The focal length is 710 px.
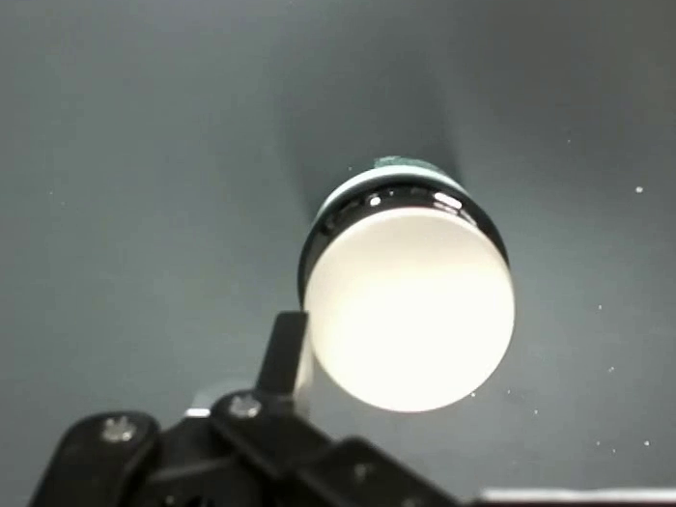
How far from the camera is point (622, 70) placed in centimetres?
27.8

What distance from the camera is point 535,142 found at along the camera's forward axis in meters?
0.29

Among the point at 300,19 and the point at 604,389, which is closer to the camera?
the point at 300,19

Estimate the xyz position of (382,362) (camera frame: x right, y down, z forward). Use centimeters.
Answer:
(1.2, 2.9, 18.7)

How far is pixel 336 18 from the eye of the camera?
27.8 cm

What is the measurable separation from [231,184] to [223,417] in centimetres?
19.3

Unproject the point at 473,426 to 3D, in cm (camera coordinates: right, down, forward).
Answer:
(6.2, 7.9, 31.9)

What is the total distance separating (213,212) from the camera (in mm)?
298

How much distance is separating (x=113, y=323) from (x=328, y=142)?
122mm

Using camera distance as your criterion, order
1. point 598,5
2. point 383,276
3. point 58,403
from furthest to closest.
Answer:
point 58,403
point 598,5
point 383,276

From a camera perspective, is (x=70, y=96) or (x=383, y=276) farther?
(x=70, y=96)

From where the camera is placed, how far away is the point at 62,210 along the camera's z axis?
30.0 centimetres

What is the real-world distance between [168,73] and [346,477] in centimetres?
22.9

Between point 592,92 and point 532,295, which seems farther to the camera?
point 532,295

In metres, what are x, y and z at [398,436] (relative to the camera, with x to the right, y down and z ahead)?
(0.028, 0.084, 0.321)

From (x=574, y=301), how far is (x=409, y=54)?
0.13 m

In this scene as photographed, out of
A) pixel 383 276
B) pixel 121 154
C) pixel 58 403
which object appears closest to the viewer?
pixel 383 276

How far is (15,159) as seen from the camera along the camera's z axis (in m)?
0.29

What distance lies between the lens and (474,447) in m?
0.32

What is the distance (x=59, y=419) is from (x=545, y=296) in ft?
0.73

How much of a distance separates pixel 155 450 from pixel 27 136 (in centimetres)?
22.4

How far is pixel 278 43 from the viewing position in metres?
0.28

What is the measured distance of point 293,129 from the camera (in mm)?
288
